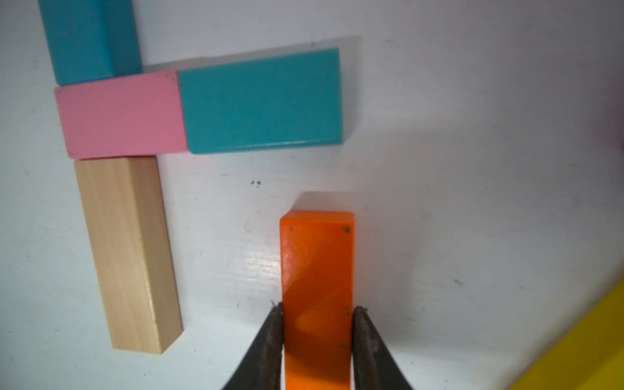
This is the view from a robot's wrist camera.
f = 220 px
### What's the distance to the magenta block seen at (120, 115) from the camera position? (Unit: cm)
8.8 centimetres

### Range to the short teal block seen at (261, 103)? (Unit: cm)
7.9 centimetres

